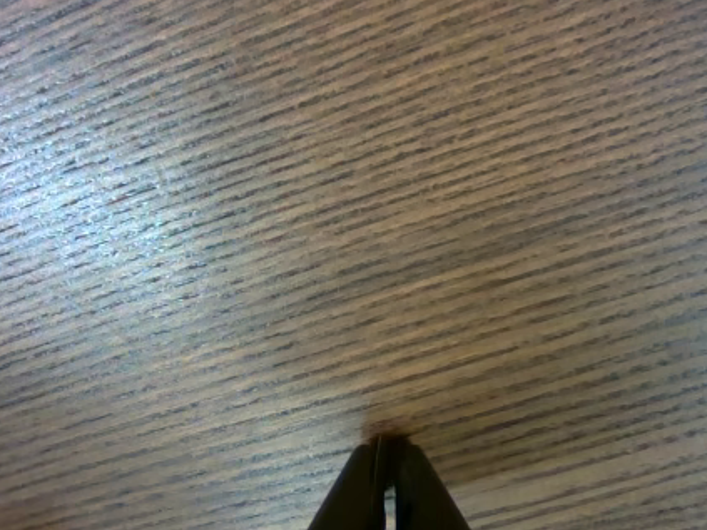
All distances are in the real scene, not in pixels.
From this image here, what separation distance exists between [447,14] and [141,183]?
0.054 m

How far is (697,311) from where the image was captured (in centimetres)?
8.1

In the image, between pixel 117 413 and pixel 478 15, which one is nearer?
pixel 478 15

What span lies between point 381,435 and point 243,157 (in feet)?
0.171

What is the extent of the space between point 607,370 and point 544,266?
0.068 ft

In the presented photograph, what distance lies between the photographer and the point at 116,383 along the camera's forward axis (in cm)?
10.0

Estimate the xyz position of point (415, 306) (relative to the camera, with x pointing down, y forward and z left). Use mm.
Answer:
(7, 88, -10)

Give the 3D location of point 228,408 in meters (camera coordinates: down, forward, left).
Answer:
(0.026, 0.098, 0.022)

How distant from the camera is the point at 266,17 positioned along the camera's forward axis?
8.0 centimetres

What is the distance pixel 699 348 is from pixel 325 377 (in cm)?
6.1

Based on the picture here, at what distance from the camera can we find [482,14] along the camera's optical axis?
0.075m

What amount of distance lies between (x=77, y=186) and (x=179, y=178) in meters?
0.018

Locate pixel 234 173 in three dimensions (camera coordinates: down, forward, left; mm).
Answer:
(-14, 87, 18)

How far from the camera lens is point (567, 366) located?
3.39 inches

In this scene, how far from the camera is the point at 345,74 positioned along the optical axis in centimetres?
8.0

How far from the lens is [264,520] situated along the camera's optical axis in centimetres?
10.3

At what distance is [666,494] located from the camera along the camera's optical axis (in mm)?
89

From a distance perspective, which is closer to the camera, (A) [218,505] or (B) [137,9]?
(B) [137,9]

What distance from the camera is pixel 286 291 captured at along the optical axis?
90mm

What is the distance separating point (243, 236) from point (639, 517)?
0.275 ft
